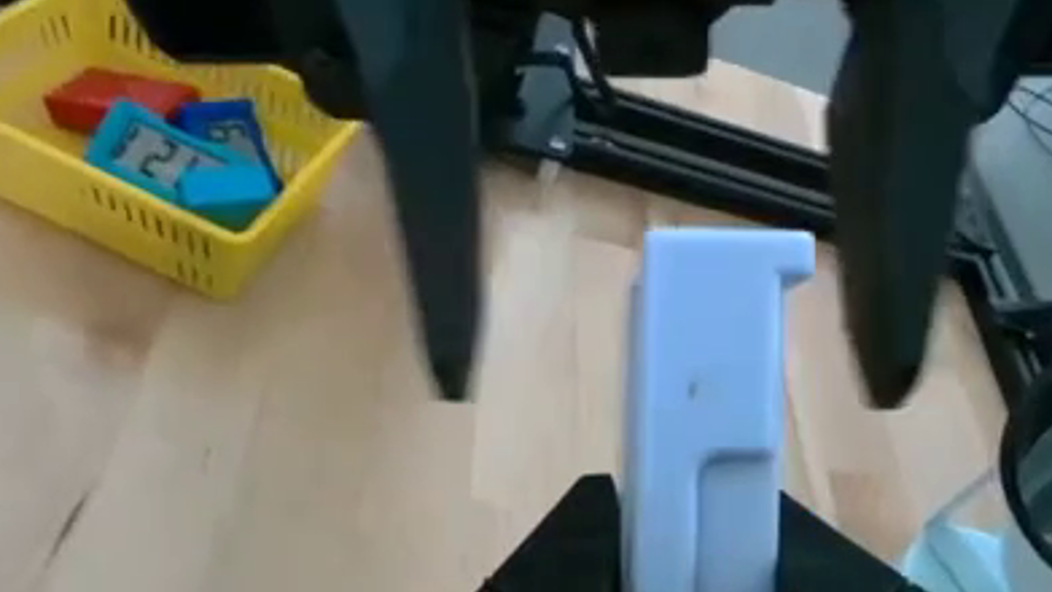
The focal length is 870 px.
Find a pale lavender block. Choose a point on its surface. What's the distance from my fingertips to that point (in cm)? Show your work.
Where the fingertips would meet: at (681, 516), depth ~ 10.9 cm
Pale lavender block: at (700, 480), depth ~ 8.2 cm
Ahead = object depth - fingertip depth = 8.2 - 10.9 = -2.7 cm
Right of the fingertips ~ -0.1 cm
Down from the fingertips ~ -0.8 cm
Distance = sqrt(ahead**2 + right**2 + down**2) = sqrt((-2.7)**2 + (-0.1)**2 + (-0.8)**2) = 2.8 cm
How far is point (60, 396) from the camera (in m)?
0.340
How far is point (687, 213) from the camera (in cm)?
55.7
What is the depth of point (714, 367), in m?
0.082
